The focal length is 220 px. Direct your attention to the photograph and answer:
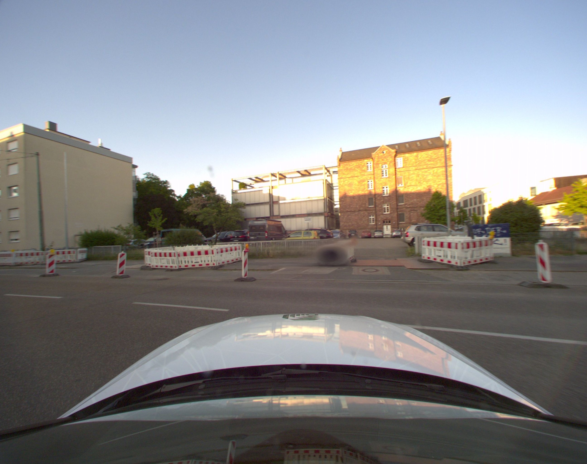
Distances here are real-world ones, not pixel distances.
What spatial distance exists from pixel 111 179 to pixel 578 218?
265ft

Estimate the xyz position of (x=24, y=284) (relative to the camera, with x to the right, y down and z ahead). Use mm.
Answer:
(-12593, 2427, 10113)

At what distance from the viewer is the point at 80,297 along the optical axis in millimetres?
6877

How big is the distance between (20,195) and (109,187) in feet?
30.7

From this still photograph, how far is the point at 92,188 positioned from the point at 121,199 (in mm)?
4060

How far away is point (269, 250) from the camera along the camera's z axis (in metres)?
15.1

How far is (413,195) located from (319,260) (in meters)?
40.5

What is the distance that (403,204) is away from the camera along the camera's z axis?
44.8 meters

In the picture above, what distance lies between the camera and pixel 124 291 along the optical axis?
7.58 metres

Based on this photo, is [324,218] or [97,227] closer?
[97,227]

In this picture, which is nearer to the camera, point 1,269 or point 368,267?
point 368,267

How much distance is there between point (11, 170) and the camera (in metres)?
27.7

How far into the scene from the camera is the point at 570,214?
34.0 meters

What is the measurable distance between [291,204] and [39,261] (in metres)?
42.0

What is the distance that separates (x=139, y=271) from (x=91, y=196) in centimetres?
3033

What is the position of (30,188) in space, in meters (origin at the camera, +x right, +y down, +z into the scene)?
(-32.48, -5.05, 26.74)

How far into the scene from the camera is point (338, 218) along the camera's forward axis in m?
55.1

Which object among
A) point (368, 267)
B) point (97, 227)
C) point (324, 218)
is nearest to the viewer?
point (368, 267)

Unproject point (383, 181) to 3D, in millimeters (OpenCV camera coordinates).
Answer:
(18251, -10281, 46468)

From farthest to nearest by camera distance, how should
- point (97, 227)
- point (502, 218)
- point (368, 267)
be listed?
point (97, 227) → point (502, 218) → point (368, 267)

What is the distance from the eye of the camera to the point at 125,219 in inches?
1455

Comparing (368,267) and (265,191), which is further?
(265,191)

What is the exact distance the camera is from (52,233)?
93.3 feet
